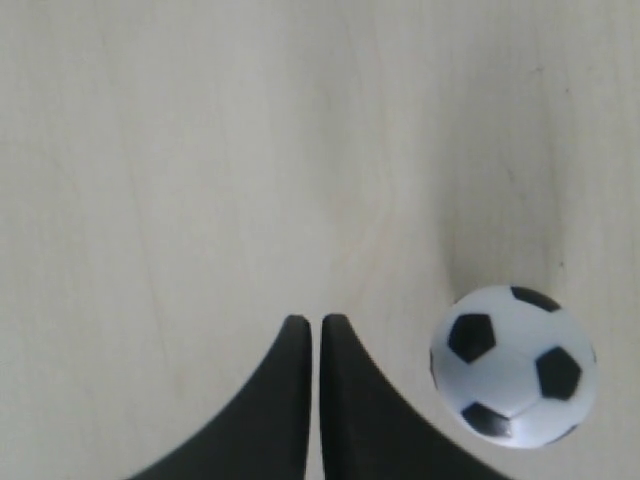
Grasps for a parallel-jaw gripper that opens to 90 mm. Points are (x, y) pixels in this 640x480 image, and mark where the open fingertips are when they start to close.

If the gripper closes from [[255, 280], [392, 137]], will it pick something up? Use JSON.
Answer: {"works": false, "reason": "misses"}

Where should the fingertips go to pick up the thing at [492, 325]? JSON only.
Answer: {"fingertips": [[394, 358], [623, 310]]}

